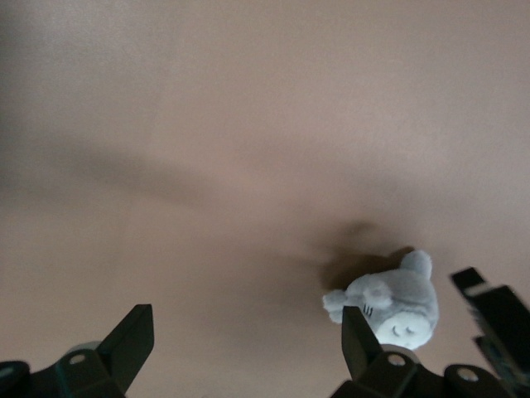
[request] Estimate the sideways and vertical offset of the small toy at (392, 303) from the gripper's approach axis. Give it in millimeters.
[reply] right by 129, then down by 45
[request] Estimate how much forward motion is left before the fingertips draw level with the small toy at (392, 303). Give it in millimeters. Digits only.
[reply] 135
